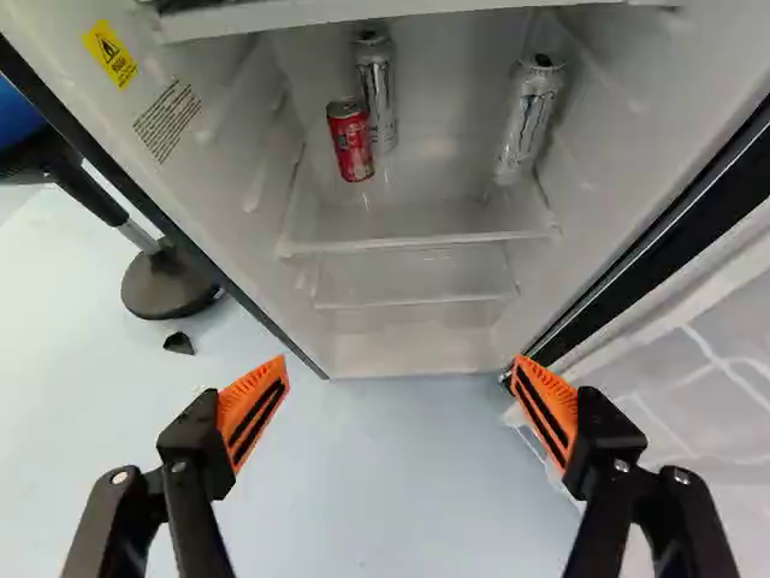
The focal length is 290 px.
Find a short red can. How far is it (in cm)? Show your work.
Pixel: (351, 141)
Opposite edges: (333, 144), (370, 135)
Apparent size = sqrt((370 - 333)^2 + (144 - 135)^2) = 38 px
True size: about 5.5 cm
Depth = focal length * true size / apparent size = 290 * 5.5 / 38 = 42.0 cm
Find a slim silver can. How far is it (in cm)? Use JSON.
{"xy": [380, 102], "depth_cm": 42.6}
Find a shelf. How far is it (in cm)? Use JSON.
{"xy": [415, 240], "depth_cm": 40.0}
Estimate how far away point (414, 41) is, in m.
0.42
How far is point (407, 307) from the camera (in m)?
0.71
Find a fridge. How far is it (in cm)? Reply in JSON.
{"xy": [206, 181], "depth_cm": 26.4}
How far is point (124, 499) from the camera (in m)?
0.09
